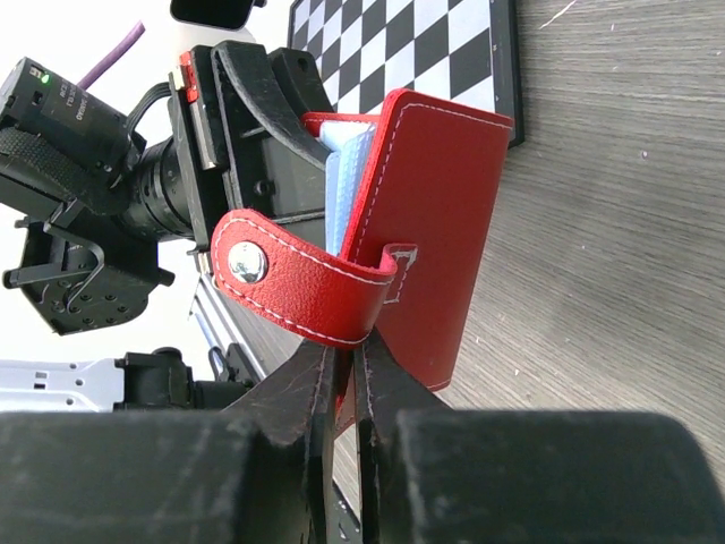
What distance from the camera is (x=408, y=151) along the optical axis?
122 mm

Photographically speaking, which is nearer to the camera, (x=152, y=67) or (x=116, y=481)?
(x=116, y=481)

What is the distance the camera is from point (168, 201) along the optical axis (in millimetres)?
245

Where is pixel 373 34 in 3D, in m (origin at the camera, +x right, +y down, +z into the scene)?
(0.009, -0.208, 0.428)

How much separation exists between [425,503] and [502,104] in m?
0.30

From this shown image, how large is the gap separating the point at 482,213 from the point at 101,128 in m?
0.20

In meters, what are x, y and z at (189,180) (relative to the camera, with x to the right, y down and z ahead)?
(-0.076, -0.040, 0.214)

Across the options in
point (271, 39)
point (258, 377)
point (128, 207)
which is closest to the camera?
point (128, 207)

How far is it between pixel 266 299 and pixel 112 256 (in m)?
0.21

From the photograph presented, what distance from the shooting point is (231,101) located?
206 mm

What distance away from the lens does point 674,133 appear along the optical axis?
22.9 centimetres

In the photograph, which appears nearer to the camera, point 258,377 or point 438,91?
point 438,91

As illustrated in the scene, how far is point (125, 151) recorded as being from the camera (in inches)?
10.01

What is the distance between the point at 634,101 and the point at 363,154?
0.598ft

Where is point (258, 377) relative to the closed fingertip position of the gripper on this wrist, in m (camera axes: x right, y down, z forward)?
(-0.112, 0.102, 0.402)

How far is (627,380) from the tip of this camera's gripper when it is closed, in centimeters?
15.5

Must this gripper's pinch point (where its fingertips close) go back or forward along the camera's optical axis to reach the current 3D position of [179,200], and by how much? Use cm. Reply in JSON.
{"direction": "forward", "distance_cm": 9.0}

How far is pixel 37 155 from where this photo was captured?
0.742 feet

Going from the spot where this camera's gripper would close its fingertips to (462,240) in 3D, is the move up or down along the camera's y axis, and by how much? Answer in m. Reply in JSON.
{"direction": "up", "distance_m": 0.026}

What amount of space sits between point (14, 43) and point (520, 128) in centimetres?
58.3

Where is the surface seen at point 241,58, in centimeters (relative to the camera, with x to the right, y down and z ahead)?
(-5.0, -8.9, 20.2)

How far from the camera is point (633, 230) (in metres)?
0.24

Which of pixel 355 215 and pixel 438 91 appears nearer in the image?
pixel 355 215

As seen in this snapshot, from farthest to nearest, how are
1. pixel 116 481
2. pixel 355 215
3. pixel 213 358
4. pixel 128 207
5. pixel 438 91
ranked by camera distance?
pixel 213 358 → pixel 438 91 → pixel 128 207 → pixel 355 215 → pixel 116 481

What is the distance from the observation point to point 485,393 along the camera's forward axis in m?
0.29

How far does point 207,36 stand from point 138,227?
0.11 metres

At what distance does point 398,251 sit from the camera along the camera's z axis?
12.9cm
